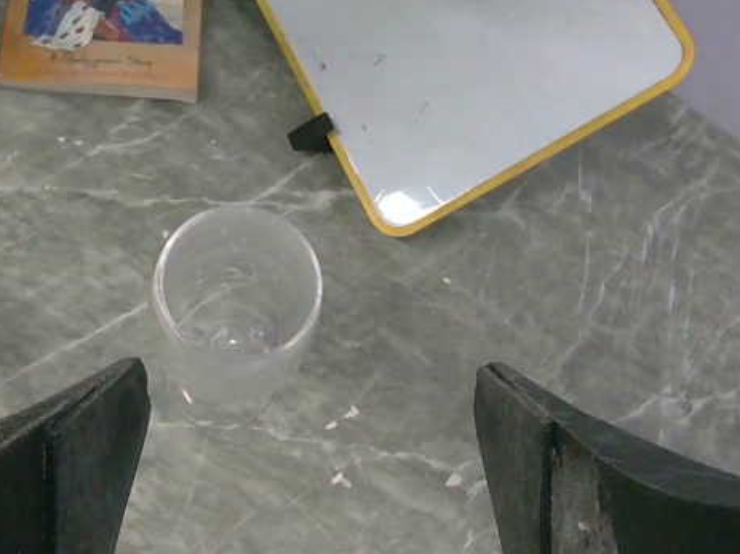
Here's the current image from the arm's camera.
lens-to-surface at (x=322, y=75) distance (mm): 428
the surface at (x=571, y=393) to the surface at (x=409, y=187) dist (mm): 181
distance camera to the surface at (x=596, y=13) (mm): 382
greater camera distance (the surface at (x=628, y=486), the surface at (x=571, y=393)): surface at (x=571, y=393)
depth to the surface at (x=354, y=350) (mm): 406
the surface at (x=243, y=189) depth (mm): 422
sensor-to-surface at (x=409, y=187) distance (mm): 408
